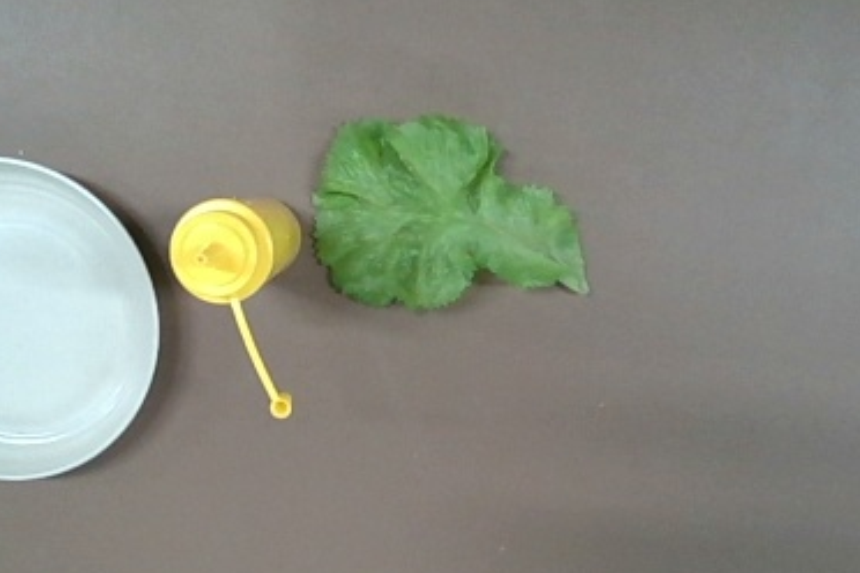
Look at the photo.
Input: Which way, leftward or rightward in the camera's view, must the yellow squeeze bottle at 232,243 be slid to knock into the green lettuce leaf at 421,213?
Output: Rightward.
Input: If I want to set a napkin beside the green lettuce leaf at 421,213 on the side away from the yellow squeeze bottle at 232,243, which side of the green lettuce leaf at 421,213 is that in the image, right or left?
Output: Right.
